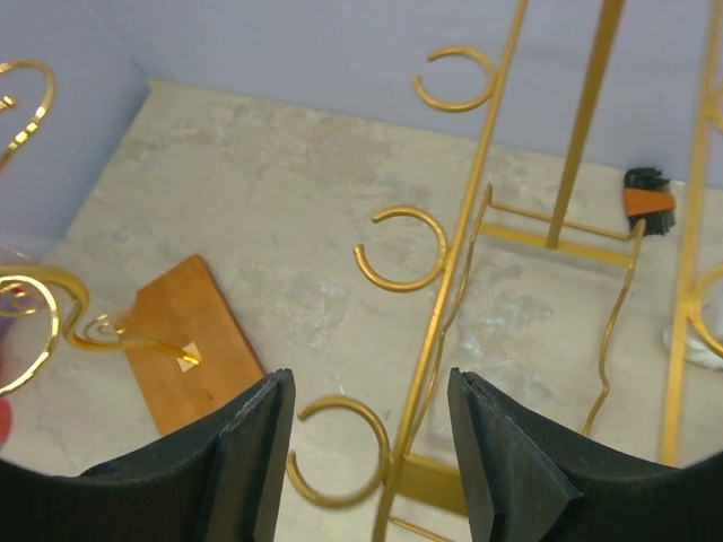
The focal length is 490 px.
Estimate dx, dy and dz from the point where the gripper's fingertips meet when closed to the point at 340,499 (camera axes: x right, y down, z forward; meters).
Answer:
(-0.023, 0.188, 0.311)

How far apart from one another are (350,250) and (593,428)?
305mm

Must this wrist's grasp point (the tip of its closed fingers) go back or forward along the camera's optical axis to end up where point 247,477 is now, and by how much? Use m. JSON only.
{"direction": "back", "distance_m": 0.055}

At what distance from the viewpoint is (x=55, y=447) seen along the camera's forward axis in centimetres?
53.6

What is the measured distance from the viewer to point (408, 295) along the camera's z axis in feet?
1.72

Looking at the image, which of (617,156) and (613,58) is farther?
(617,156)

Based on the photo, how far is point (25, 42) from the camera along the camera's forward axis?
0.57 m

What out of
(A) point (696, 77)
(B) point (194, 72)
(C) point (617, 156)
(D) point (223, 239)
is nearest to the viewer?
(A) point (696, 77)

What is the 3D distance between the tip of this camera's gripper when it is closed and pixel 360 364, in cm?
36.5

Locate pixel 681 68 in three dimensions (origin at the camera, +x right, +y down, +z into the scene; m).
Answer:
(0.268, -0.170, 0.399)

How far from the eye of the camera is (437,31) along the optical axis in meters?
0.46

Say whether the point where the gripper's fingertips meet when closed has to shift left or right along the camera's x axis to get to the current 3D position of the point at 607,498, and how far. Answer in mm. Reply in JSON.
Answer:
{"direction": "right", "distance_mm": 21}

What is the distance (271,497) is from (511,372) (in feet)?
1.32

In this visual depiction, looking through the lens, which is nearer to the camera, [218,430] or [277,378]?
[218,430]

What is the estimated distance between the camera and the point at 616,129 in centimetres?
48.6

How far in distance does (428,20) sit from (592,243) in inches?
10.89

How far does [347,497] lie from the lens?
46.4 centimetres

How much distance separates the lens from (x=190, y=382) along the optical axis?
51.4 centimetres

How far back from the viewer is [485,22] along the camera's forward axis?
1.423 ft

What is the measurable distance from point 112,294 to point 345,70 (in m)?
0.38

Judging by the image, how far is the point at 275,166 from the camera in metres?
0.62

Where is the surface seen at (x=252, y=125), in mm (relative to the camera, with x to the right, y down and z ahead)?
(-143, -191, 652)

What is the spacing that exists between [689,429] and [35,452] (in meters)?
0.66

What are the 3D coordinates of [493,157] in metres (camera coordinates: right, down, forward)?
(0.153, -0.132, 0.566)

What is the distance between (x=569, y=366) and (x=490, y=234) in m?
0.16

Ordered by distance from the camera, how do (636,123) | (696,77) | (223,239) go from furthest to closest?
(223,239) > (636,123) > (696,77)

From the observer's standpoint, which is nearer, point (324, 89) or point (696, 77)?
point (696, 77)
